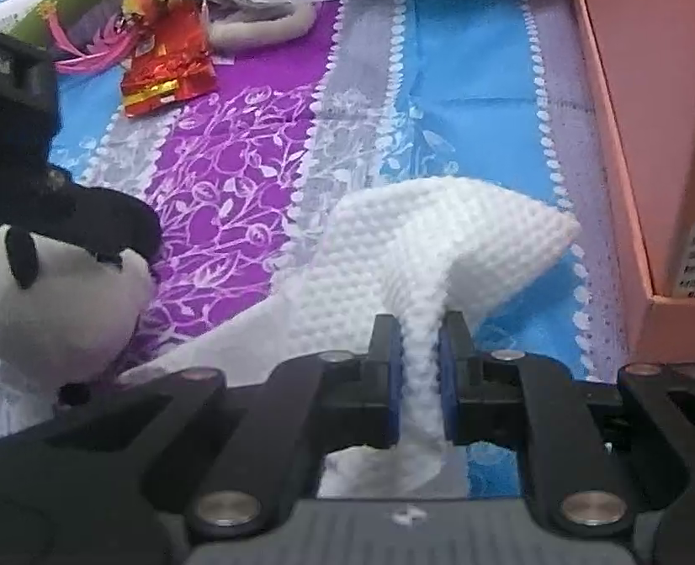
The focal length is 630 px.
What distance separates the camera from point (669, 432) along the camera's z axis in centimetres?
6.9

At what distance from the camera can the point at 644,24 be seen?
152mm

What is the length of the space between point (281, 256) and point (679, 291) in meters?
0.14

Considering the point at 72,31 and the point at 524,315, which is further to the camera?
the point at 72,31

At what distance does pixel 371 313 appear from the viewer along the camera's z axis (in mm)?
163

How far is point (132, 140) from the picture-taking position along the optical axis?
307 millimetres

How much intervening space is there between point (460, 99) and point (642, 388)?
0.22 meters

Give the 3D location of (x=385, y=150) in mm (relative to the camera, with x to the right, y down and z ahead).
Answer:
(16, -55, 257)

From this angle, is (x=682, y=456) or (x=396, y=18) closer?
(x=682, y=456)

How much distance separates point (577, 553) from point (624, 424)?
0.124ft

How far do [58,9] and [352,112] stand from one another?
0.708 feet

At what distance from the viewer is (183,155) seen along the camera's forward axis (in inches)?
11.36

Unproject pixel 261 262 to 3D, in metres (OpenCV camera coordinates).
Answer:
(-0.032, -0.007, 0.231)

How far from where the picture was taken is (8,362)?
0.592 feet

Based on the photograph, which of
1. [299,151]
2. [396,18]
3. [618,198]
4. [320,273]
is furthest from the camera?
[396,18]

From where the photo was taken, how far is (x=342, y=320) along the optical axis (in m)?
0.17

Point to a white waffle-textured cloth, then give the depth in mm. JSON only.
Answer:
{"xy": [444, 239], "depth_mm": 152}

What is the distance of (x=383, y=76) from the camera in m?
0.32
